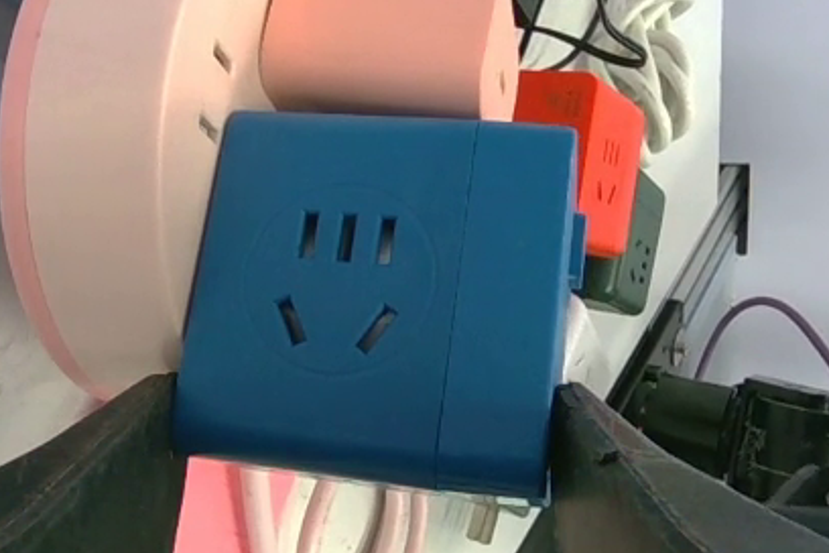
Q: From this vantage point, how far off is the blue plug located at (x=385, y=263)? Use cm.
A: The depth is 13.5 cm.
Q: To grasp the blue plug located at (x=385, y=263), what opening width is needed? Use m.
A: It's about 0.056 m across.
